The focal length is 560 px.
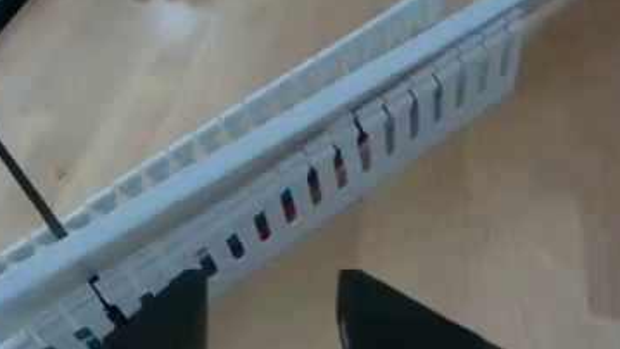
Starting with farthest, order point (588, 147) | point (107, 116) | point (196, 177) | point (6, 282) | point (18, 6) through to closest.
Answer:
point (18, 6) > point (107, 116) > point (588, 147) > point (196, 177) > point (6, 282)

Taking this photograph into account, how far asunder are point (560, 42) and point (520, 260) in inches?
5.72

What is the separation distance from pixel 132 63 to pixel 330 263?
232 mm

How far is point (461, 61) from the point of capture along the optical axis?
0.260m

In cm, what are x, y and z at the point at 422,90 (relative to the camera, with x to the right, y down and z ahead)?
(4.8, -3.6, 25.5)

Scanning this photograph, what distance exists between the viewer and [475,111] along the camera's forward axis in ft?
0.970

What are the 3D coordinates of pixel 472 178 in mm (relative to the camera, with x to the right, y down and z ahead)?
(74, 2, 273)

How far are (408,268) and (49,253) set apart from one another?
0.146 metres

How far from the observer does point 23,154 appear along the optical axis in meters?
0.347

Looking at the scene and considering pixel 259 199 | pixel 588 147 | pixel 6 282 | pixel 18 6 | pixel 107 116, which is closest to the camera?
pixel 6 282

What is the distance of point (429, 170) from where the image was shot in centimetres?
28.1

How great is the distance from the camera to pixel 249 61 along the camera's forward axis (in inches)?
14.48

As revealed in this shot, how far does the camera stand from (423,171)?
0.919 ft

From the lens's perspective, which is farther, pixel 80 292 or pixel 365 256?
pixel 365 256

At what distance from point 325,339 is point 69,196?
17.7 cm

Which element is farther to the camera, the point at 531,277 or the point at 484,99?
the point at 484,99

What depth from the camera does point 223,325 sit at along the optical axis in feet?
0.786

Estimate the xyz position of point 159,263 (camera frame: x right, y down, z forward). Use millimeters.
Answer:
(-60, 35, 216)

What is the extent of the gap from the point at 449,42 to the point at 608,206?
0.096 meters

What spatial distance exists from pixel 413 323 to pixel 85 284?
0.521 feet

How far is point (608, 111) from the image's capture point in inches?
11.30

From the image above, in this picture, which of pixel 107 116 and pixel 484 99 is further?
pixel 107 116

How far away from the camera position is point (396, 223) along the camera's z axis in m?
0.262
